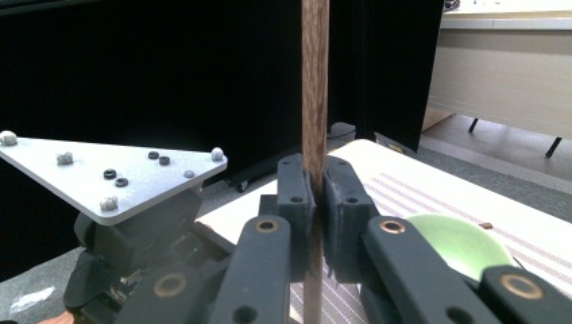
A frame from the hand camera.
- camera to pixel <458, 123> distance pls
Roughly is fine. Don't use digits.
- One hundred ninety-five centimetres.
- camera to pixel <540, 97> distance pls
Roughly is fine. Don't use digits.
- One hundred twenty-five centimetres.
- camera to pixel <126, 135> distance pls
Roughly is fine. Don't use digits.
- One hundred sixteen centimetres.
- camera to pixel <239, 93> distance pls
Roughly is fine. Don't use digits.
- One hundred thirty-five centimetres.
